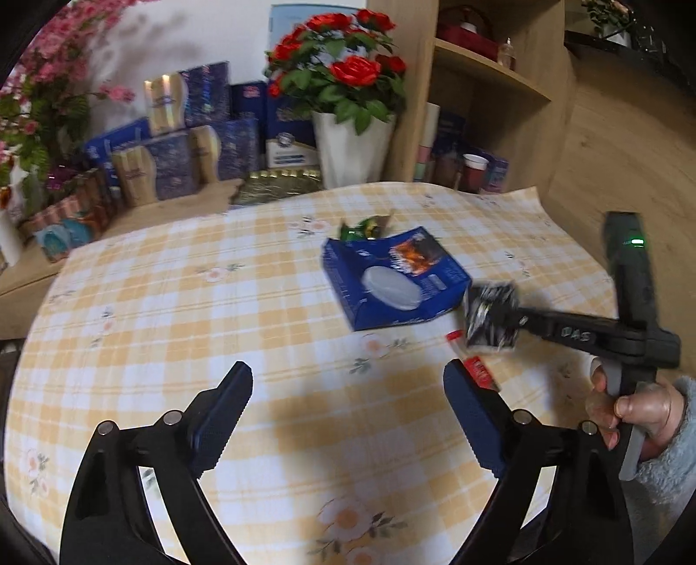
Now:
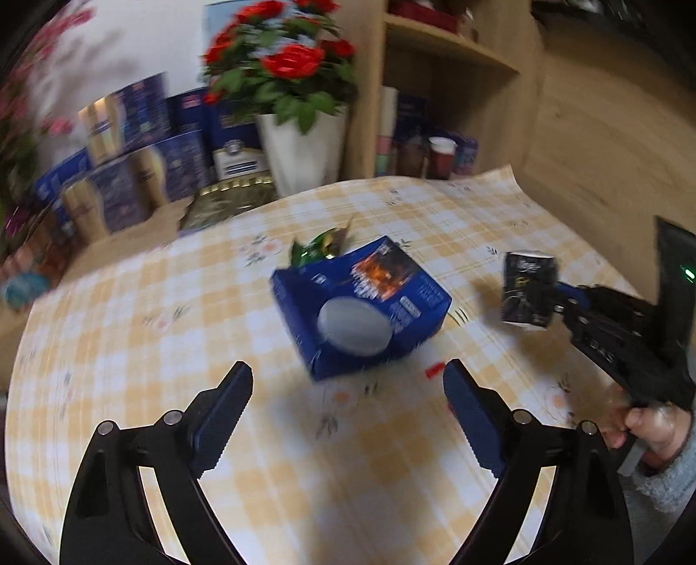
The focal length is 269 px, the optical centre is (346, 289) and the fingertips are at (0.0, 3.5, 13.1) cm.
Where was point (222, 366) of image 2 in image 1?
[272, 311]
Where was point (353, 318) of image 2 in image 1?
[391, 281]
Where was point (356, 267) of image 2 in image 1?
[393, 248]
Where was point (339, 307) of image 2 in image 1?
[380, 272]
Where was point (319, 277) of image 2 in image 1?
[362, 252]
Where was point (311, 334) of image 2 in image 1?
[358, 286]
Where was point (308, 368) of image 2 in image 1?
[349, 318]
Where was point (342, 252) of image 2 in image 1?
[382, 236]
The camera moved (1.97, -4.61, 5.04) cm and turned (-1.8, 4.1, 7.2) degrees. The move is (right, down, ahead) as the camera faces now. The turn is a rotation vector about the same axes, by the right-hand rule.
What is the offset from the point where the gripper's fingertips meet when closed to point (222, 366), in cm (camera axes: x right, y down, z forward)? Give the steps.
Same point in image 1: (272, 311)
Lens distortion: too large to triangulate
Depth by eye ≈ 22.6 cm
Right of the camera ≈ -11.7 cm
Down from the camera ≈ 7.2 cm
Offset = (right, down, depth) - fingertips = (-11.7, 7.2, 22.6) - (0.0, 3.5, 13.1) = (-11.7, 3.7, 9.5) cm
Between the fingers? no
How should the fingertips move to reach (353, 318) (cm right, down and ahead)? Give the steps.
Same point in image 1: (391, 281)
Lens distortion: small
With the camera's turn undone = (391, 281) rotated by (1.8, -4.1, -7.2) degrees = (370, 268)
Parallax in y = 268 - 318 = -50 px
Pixels from centre = 268 - 289 = -21 px
Depth = (focal length * move down - pixels from centre * move ahead) / parallax = (269 * (-4.61) - (-21) * 5.04) / (-50) = (-1240.09 - (-105.84)) / (-50) = -1134.25 / (-50) = 22.7 cm
Right of the camera = (x - centre x) * depth / focal length = (353 - 346) * 22.7 / 269 = 0.6 cm
Down from the camera = (y - centre y) * depth / focal length = (318 - 289) * 22.7 / 269 = 2.4 cm
Offset = (right, down, depth) - fingertips = (0.6, 2.4, 22.7) - (0.0, 3.5, 13.1) = (0.6, -1.1, 9.6) cm
Between the fingers? no
